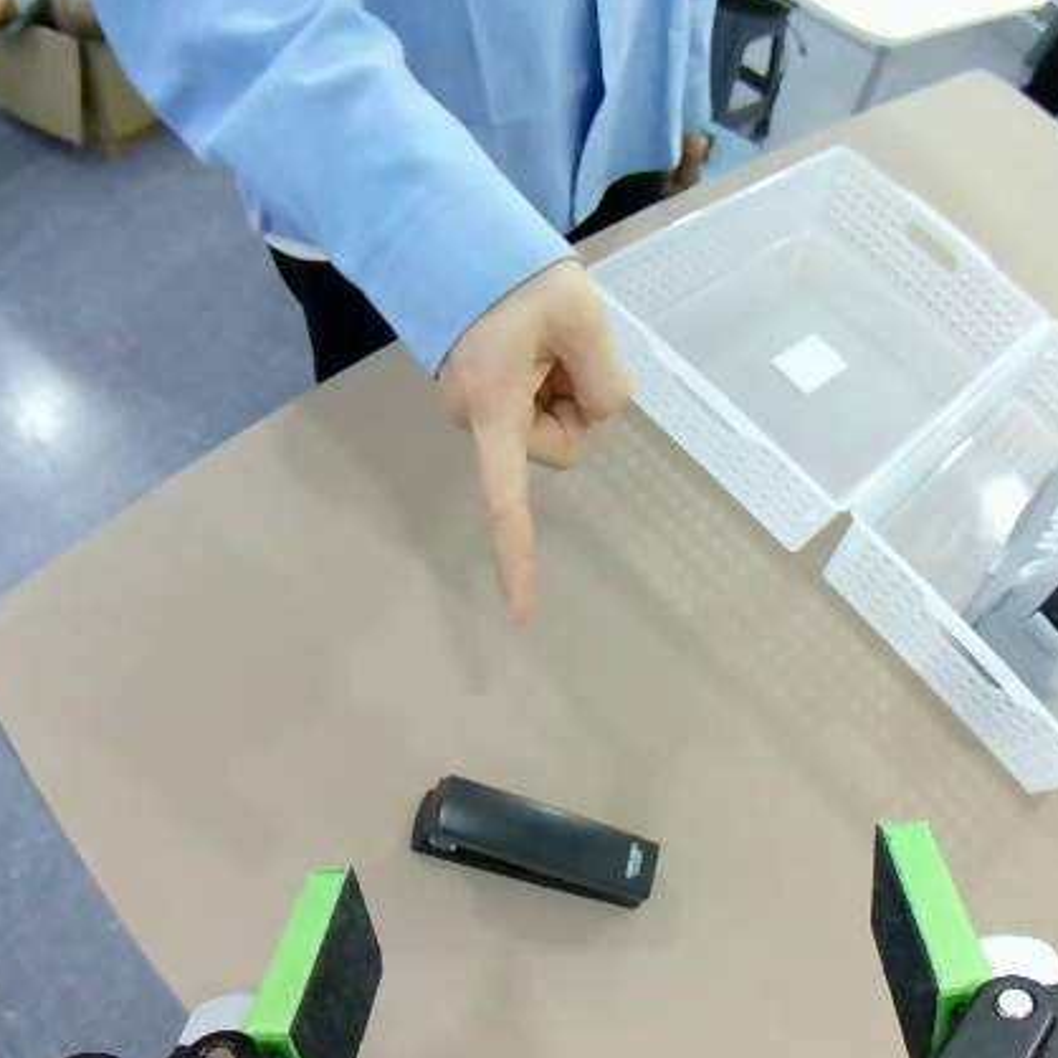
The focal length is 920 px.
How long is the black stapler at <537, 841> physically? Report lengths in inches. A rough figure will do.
5 inches

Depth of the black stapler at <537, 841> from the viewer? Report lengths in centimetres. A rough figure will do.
41 centimetres

